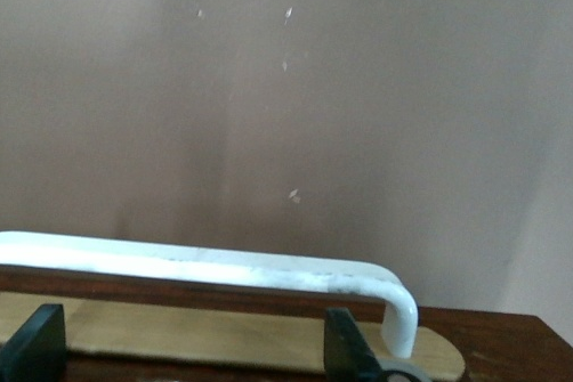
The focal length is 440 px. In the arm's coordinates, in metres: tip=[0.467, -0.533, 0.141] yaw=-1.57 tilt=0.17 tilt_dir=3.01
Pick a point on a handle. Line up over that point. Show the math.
Handle: pixel (184, 267)
Where the gripper would land: (193, 330)
Gap right in the picture ≈ -0.001 m
Gap up in the picture ≈ 0.029 m
Picture right, in the arm's axes = (cos(yaw), sin(yaw)) = (cos(-1.57), sin(-1.57)) = (0.001, -1.000)
Picture up, in the arm's axes = (-sin(yaw), cos(yaw)) = (1.000, 0.001)
Move = gap right × picture right + gap up × picture up = -0.001 × (0.001, -1.000) + 0.029 × (1.000, 0.001) = (0.029, 0.001) m
Goal = tip + move = (0.467, -0.533) + (0.029, 0.001) = (0.496, -0.532) m
Distance to move = √(0.029² + 0.001²) = 0.029 m
Already lined up (within 0.02 m)? 0.029 ≥ 0.02, so no
